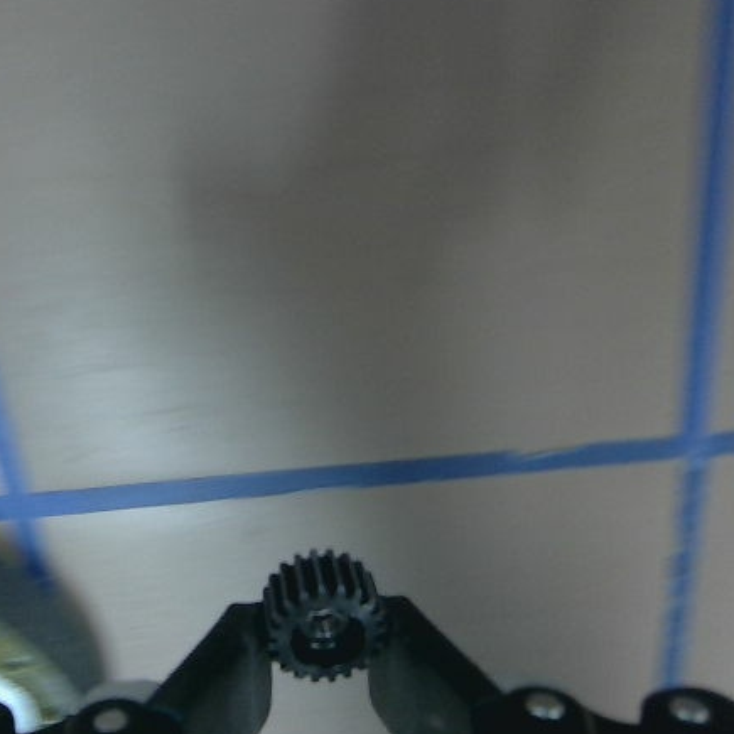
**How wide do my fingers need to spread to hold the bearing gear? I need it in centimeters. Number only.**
2.1

